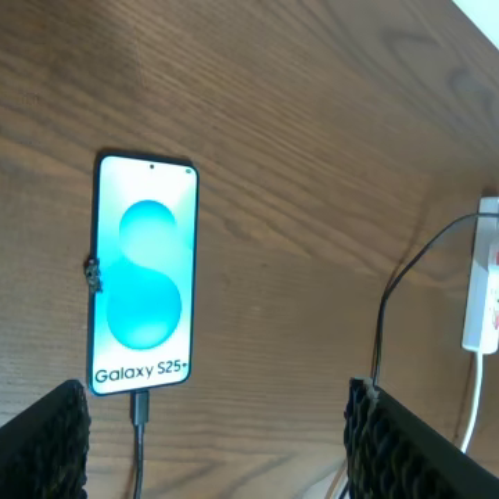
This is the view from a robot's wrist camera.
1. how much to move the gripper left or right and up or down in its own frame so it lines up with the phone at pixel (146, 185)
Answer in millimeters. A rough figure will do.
In the end effector's frame, pointing the fingers straight at the phone at pixel (146, 185) calls for a shift of 53 mm to the left and 22 mm down.
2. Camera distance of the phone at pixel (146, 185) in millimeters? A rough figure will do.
The estimated depth of the phone from the camera is 302 mm.
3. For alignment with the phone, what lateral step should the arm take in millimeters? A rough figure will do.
Taken left-right from the claw, the phone is located 53 mm to the left.
